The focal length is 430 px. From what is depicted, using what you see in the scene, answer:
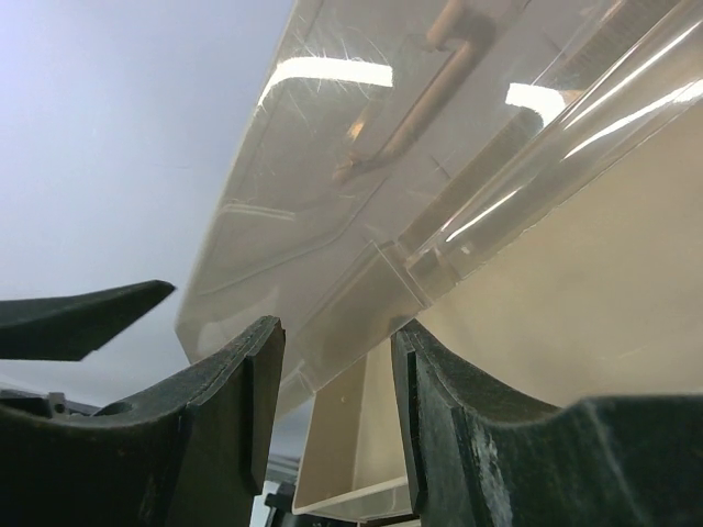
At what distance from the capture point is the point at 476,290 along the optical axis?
10.96 inches

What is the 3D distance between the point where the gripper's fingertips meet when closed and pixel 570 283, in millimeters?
136

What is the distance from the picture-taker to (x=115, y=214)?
2.066 feet

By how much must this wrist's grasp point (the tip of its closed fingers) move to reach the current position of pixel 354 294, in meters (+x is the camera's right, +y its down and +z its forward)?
(0.006, -0.008, 0.020)

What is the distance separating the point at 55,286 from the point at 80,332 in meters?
0.59

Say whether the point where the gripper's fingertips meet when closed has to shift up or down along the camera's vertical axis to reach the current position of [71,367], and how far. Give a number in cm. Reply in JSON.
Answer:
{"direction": "down", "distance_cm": 17.0}

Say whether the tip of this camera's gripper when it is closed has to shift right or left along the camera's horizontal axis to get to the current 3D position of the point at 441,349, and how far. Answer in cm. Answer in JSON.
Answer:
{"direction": "right", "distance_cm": 2.7}

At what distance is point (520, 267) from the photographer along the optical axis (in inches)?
10.02

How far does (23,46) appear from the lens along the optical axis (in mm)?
509

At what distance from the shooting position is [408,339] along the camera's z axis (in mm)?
113

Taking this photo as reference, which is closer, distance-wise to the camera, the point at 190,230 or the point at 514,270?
the point at 514,270

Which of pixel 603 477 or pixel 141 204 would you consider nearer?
pixel 603 477

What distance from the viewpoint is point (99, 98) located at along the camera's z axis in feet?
1.77

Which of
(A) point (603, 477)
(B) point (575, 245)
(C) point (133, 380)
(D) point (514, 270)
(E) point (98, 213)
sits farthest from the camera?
(C) point (133, 380)

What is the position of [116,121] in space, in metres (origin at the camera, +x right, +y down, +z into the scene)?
(-0.309, -0.188, 0.556)

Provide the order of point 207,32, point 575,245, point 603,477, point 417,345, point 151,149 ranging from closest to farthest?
1. point 603,477
2. point 417,345
3. point 575,245
4. point 207,32
5. point 151,149

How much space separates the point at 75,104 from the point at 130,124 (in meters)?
0.07

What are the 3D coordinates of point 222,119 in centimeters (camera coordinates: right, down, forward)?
(-17.1, -19.0, 55.7)

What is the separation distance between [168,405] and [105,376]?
2.885 feet

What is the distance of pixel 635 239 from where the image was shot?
7.75 inches

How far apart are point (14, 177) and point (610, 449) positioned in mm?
768

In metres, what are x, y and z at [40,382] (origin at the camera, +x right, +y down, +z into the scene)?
(-0.607, 0.225, 0.822)

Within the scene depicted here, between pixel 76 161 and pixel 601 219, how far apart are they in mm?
639

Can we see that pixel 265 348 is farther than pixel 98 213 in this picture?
No

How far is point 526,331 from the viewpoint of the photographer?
0.755ft

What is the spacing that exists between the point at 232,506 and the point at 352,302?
0.307 feet

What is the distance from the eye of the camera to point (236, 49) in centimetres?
52.0
